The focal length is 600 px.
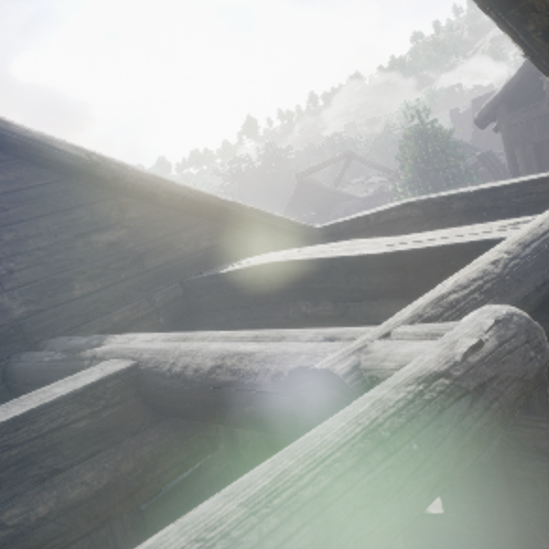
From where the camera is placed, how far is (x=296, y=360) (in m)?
2.68

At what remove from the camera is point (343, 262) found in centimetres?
507

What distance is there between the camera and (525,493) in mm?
7730

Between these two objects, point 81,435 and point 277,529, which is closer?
point 277,529

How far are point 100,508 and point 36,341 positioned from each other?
2.90m

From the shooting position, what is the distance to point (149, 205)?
7040mm

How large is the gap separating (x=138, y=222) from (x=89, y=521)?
4081 mm

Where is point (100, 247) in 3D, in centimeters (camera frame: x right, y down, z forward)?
(-187, -26, 654)

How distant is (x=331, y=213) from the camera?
39.6 metres

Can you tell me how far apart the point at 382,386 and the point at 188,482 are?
5.58 meters

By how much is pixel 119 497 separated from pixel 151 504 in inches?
133

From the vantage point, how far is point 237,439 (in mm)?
7662

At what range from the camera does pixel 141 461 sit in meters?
3.59

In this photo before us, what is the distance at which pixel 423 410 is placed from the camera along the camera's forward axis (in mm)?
1872

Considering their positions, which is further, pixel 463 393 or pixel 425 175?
pixel 425 175

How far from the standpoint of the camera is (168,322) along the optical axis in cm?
680

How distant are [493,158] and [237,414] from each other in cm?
3499

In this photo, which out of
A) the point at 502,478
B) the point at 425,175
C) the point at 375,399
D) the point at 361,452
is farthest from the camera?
the point at 425,175

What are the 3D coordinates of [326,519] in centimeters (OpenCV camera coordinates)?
(13, 64, 152)

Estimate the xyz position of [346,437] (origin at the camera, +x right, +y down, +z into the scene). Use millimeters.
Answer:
(211, 478, 1716)

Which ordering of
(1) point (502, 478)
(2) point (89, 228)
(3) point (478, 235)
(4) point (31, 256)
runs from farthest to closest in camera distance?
(1) point (502, 478) → (2) point (89, 228) → (4) point (31, 256) → (3) point (478, 235)

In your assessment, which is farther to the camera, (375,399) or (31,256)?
(31,256)

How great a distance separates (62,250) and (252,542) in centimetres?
538
